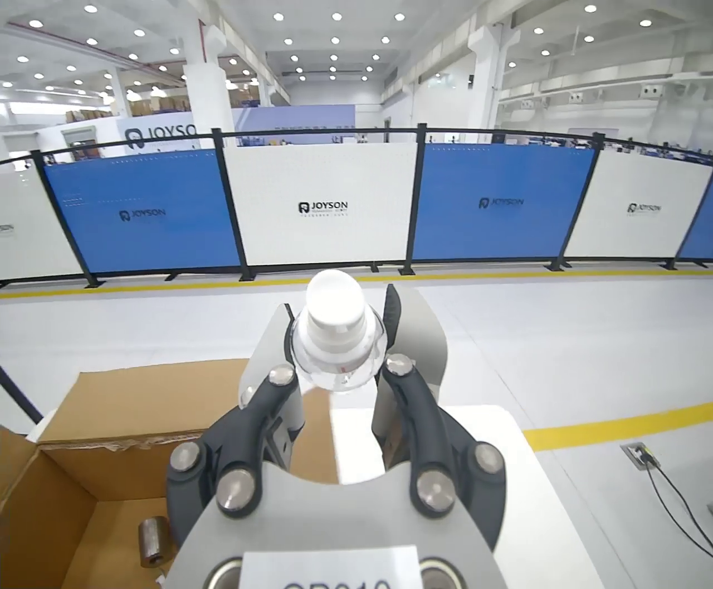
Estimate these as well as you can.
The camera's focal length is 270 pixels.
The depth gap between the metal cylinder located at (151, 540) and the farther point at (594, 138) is 5.6 ft.
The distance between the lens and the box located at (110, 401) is 1.2 ft.
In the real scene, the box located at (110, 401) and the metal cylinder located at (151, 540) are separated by 0.6 ft, point to point.
